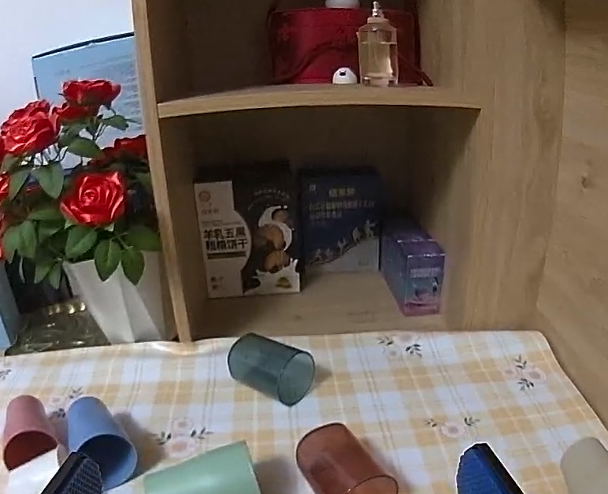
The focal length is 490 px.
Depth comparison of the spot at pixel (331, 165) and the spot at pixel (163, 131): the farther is the spot at pixel (331, 165).
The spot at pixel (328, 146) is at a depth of 96.4 cm.
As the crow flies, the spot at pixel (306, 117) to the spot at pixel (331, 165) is 10.9 cm.
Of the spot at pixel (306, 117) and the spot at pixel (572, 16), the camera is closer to the spot at pixel (572, 16).
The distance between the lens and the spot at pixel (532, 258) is 68.7 cm.
